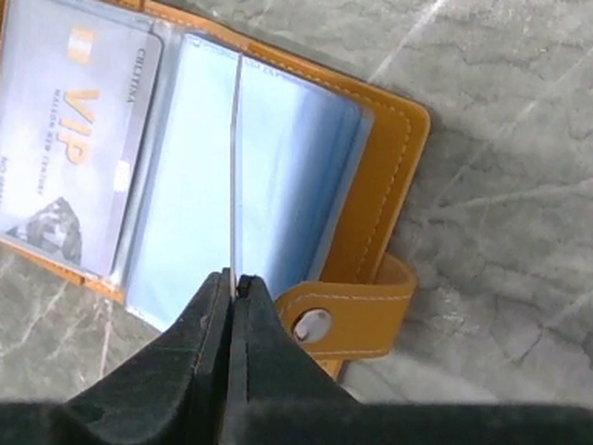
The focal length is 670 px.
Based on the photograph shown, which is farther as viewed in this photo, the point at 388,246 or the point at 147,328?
the point at 147,328

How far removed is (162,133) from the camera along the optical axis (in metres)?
0.197

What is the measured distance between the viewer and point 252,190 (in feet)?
0.593

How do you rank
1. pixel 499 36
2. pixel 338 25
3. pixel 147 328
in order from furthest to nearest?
pixel 147 328 → pixel 338 25 → pixel 499 36

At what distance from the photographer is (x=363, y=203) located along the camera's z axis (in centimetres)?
17.9

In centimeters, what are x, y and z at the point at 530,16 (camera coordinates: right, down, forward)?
(5.4, -4.7, 15.5)

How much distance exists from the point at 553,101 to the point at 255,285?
0.081 m

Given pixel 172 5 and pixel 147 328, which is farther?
pixel 147 328

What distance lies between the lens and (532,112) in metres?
0.159

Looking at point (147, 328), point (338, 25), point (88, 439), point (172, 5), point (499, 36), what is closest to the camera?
point (88, 439)

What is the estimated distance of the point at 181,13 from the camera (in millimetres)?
205

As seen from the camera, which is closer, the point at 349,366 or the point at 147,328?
the point at 349,366

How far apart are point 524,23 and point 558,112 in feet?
0.072

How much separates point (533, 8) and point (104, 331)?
0.187 meters

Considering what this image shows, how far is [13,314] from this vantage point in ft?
0.944

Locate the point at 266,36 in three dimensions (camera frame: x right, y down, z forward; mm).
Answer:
(-9, -54, 194)

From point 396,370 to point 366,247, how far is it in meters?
0.037

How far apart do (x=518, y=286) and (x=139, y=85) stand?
121 millimetres

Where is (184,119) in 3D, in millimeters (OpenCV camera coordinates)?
(-33, -30, 192)

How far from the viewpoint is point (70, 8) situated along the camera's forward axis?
8.09 inches

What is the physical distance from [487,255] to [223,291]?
0.074 m

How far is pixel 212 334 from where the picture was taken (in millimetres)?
104

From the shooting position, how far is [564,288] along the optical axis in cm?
16.2
